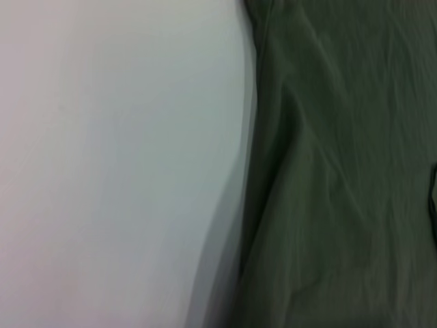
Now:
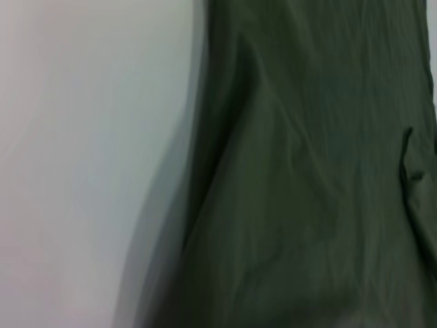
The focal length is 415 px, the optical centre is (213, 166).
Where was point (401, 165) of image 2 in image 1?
[430, 198]
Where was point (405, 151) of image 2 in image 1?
[432, 184]
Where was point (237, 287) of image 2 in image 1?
[286, 306]
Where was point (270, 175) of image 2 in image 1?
[311, 207]
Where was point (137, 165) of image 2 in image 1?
[204, 198]
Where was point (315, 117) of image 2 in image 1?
[348, 154]
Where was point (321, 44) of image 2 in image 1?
[352, 88]
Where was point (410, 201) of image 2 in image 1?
out of view
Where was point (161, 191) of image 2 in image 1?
[222, 220]
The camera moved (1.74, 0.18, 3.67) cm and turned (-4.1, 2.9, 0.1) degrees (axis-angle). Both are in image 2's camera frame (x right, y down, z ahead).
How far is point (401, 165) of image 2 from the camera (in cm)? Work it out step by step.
Match in image 1: (430, 198)
Lens distortion: small
With the camera's turn undone = (430, 198) rotated by (4.1, -2.9, -0.1) degrees = (403, 167)
Parallax in x = 403 - 401 = 2 px, too small to triangulate
Estimated depth ≈ 46.5 cm
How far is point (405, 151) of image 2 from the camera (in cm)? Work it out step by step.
Match in image 1: (432, 184)
Lens distortion: small
With the camera's turn undone = (432, 184) rotated by (4.1, -2.9, -0.1) degrees = (406, 154)
Parallax in y = 154 - 151 = 3 px, too small to triangulate
Estimated depth ≈ 48.1 cm
